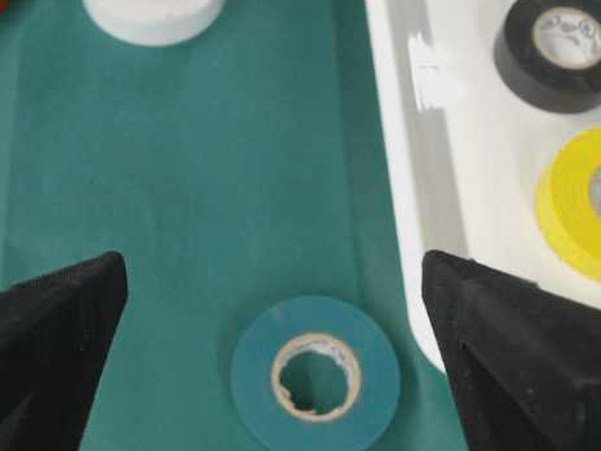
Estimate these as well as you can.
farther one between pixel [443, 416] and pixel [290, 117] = Pixel [290, 117]
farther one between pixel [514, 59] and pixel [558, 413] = Pixel [514, 59]
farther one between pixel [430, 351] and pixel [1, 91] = Pixel [1, 91]
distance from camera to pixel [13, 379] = 11 centimeters
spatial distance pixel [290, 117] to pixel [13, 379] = 32 centimeters
